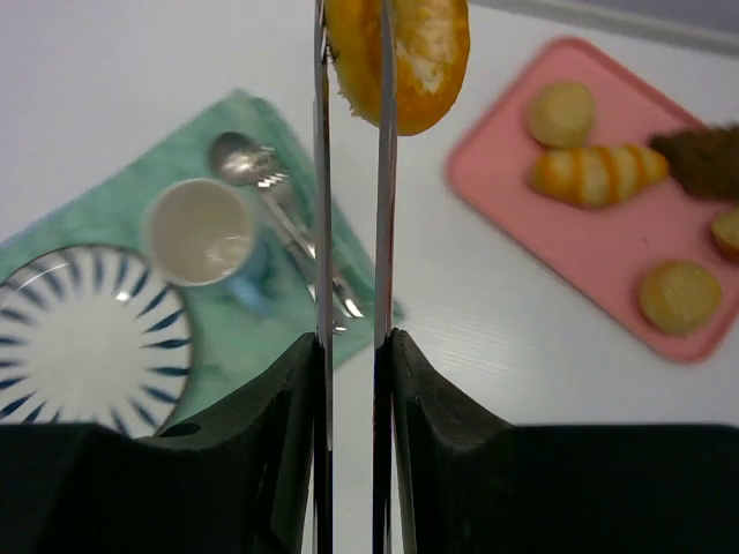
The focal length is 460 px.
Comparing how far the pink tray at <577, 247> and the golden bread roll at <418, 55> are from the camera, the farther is the pink tray.
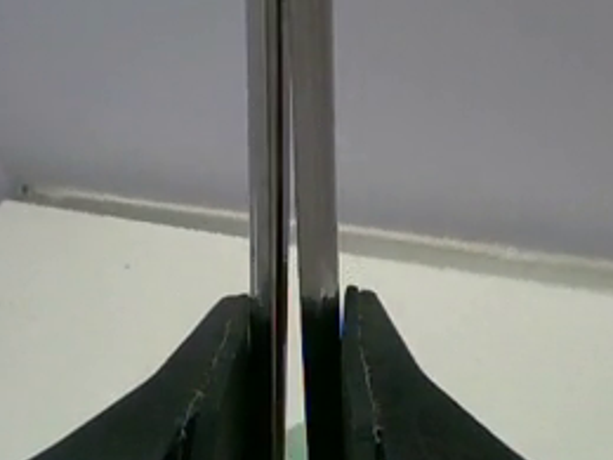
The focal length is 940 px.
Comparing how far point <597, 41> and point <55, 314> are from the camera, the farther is point <55, 314>.
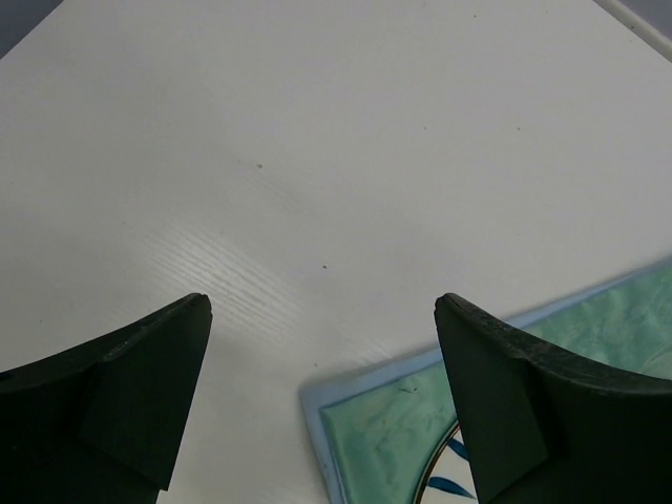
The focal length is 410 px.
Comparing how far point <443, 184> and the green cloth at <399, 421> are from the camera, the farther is point <443, 184>.
